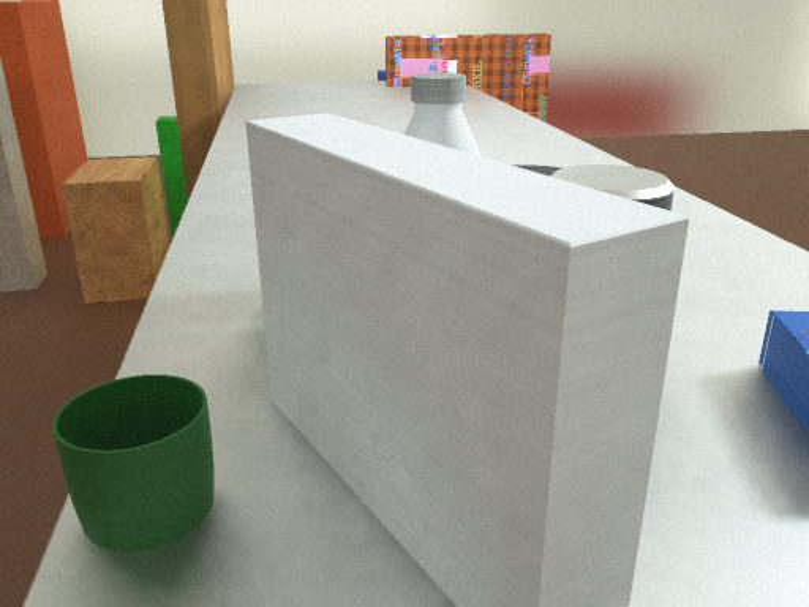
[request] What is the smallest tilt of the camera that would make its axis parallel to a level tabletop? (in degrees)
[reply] 23 degrees
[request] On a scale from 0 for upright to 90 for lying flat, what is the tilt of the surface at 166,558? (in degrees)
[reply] 90 degrees
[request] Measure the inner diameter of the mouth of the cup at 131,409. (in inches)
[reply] 2 inches
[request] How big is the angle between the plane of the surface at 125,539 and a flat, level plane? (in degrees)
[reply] 83 degrees
